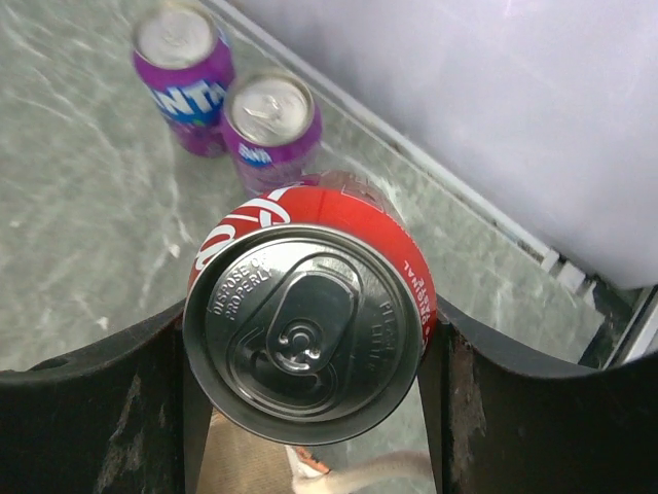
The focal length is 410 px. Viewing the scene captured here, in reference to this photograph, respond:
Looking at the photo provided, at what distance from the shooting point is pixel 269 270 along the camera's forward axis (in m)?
0.093

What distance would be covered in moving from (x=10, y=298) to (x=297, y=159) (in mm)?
258

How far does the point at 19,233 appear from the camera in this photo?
1.080 ft

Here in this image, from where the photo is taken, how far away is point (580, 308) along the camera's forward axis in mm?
348

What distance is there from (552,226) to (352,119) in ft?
0.708

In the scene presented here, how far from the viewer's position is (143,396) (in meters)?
0.076

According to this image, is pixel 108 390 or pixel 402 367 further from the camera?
pixel 402 367

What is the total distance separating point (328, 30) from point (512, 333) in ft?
1.059

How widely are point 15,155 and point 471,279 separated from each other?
408 mm

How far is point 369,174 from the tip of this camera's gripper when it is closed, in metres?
0.233

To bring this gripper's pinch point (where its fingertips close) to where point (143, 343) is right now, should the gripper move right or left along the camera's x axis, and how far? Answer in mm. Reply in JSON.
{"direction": "left", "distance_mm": 39}

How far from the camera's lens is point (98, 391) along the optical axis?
6.1 cm

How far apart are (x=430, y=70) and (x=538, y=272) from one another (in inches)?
7.77

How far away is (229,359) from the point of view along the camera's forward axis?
98 mm

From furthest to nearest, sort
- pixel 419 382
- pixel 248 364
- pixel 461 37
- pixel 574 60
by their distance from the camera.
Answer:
pixel 461 37 → pixel 574 60 → pixel 419 382 → pixel 248 364

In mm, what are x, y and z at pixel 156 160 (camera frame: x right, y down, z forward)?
(-159, -74, 355)

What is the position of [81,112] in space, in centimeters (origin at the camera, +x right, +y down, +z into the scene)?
(-23.1, -11.9, 36.2)

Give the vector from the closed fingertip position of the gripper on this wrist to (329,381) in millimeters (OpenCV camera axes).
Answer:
(1, 17, -51)

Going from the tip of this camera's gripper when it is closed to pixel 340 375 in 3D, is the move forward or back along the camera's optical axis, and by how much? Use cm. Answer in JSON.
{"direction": "back", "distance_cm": 5.1}

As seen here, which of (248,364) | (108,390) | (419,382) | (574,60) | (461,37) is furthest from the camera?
(461,37)

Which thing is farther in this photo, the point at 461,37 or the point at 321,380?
the point at 461,37

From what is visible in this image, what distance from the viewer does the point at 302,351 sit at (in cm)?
9.5

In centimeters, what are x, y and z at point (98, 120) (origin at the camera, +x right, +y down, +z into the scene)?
(-21.5, -11.1, 36.1)

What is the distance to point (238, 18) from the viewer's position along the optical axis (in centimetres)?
41.2

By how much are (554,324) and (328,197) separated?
0.315m

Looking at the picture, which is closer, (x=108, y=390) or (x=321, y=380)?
(x=108, y=390)

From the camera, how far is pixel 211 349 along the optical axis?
3.84 inches
